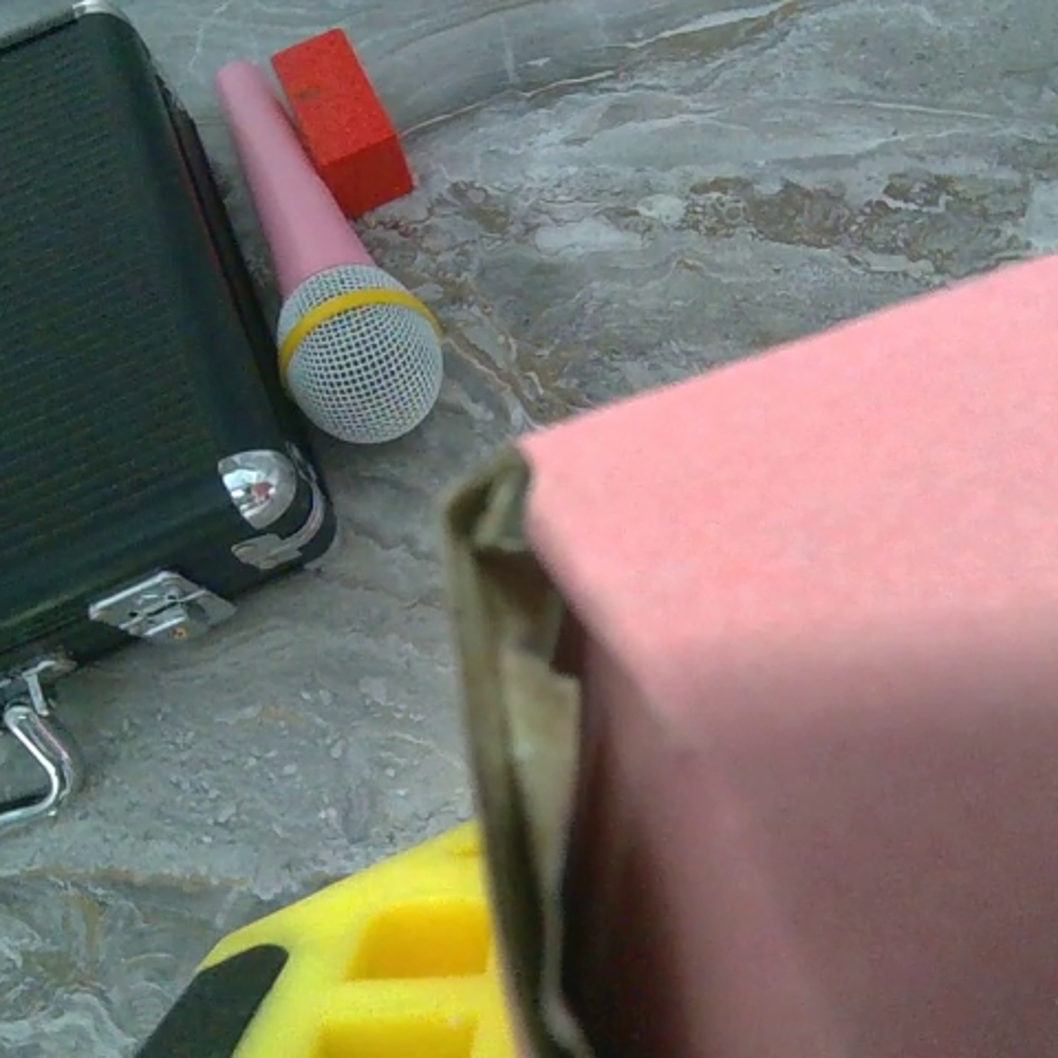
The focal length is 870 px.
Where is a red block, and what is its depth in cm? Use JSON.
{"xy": [340, 115], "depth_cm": 30.8}
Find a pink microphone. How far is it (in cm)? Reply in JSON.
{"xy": [360, 342], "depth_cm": 25.3}
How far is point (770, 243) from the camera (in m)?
0.31
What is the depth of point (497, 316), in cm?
30.9
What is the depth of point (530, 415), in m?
0.30
